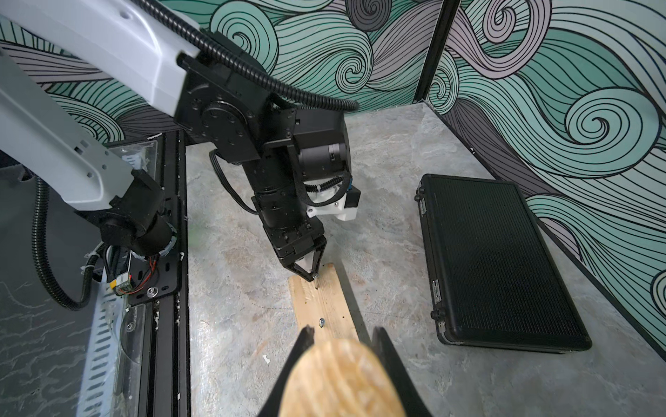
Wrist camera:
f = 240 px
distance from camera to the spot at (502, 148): 62.6 centimeters
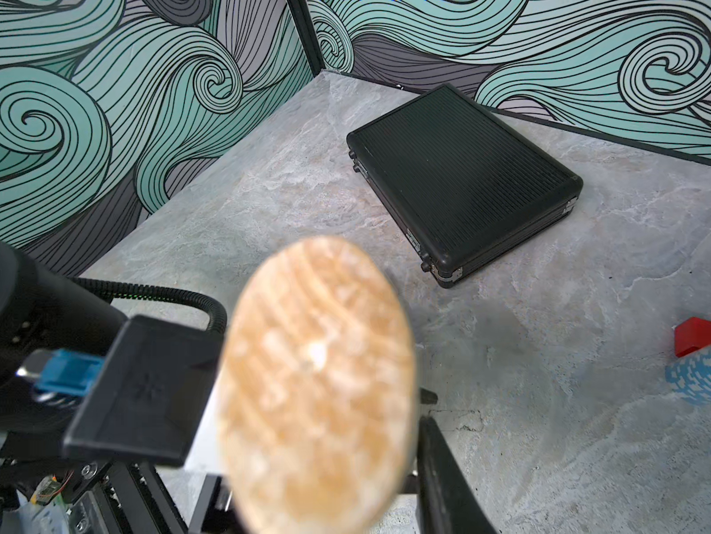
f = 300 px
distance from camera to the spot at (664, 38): 37.2 centimeters
